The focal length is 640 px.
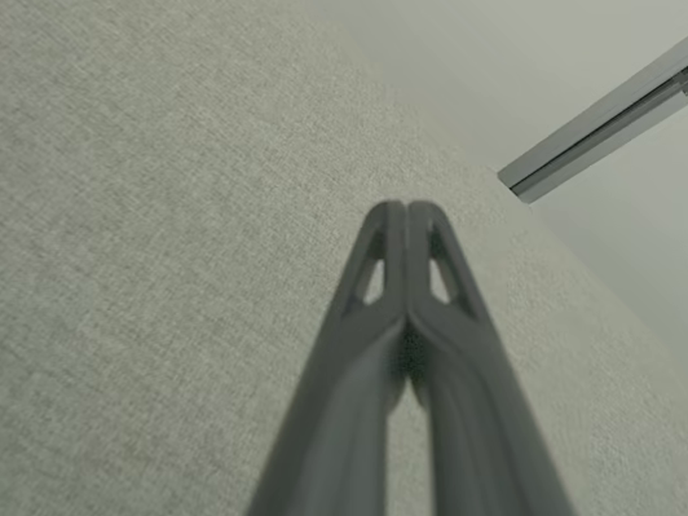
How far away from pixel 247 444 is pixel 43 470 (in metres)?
0.055

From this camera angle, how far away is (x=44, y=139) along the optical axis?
0.681ft

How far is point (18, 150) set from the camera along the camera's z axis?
200 mm

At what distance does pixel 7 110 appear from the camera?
20.4 centimetres

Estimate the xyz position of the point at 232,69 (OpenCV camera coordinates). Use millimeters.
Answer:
(-51, -87, 290)

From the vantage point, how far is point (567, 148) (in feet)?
2.392

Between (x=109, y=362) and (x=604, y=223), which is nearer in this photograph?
(x=109, y=362)

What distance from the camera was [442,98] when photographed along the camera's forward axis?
2.367 ft

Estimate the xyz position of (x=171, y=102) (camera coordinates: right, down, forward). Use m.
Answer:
(-0.067, -0.061, 0.251)

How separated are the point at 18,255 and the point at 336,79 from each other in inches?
8.47

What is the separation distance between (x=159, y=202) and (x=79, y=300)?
0.047 meters

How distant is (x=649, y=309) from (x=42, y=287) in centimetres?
83.3

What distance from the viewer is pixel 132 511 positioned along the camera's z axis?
174 mm

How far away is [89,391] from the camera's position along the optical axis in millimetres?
180

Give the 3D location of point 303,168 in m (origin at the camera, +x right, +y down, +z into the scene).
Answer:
(-0.018, -0.040, 0.284)

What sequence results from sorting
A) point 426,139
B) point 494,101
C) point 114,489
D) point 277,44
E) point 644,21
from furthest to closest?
point 494,101
point 644,21
point 426,139
point 277,44
point 114,489

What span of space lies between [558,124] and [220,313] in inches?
23.45

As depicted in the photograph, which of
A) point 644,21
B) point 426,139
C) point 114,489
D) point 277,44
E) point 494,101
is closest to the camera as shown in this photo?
point 114,489

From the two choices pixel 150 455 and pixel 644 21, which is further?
pixel 644 21

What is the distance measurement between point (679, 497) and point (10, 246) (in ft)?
1.179

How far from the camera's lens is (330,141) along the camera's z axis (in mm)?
311

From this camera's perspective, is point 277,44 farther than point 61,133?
Yes

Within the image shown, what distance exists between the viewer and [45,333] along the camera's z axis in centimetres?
18.0
